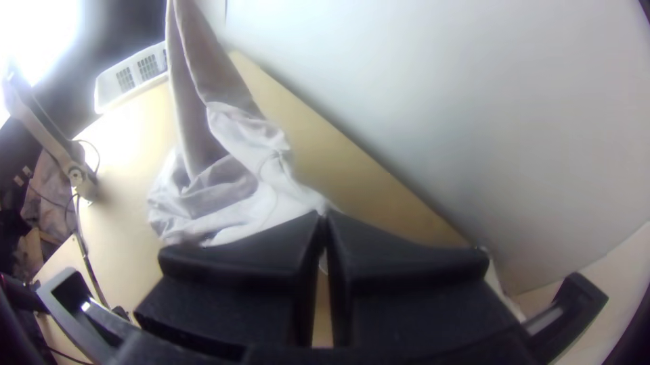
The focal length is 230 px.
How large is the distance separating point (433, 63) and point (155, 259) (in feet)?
2.422

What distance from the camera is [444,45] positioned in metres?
0.416

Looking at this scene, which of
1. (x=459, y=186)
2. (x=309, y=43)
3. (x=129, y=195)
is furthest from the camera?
(x=309, y=43)

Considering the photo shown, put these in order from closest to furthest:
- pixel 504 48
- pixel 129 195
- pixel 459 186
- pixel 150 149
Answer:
1. pixel 504 48
2. pixel 129 195
3. pixel 150 149
4. pixel 459 186

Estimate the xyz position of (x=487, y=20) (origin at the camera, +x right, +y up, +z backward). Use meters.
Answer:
(0.315, 0.262, -0.312)

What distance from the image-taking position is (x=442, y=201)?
2.097 feet

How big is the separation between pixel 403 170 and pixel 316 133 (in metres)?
0.294

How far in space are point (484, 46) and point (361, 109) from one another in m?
0.411

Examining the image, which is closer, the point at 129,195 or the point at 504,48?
the point at 504,48

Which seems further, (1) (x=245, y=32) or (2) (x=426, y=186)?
(1) (x=245, y=32)

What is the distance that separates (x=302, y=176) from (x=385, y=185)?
0.211 m

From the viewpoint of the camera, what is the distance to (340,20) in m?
0.570

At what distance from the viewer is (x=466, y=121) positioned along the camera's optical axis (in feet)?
1.566

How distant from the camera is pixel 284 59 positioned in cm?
83.5

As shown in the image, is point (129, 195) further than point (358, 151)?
No

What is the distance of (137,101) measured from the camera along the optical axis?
567 millimetres

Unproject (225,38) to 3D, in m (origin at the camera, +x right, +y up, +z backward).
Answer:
(-0.547, 0.642, -1.076)

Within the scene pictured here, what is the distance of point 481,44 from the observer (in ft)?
1.165

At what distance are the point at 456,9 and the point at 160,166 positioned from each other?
75.6cm

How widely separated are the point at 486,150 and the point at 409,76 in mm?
268

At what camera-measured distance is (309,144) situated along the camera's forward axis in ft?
1.974

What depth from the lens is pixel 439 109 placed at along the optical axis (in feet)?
1.692

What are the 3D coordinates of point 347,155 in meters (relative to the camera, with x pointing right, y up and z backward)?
(0.057, 0.000, -0.606)
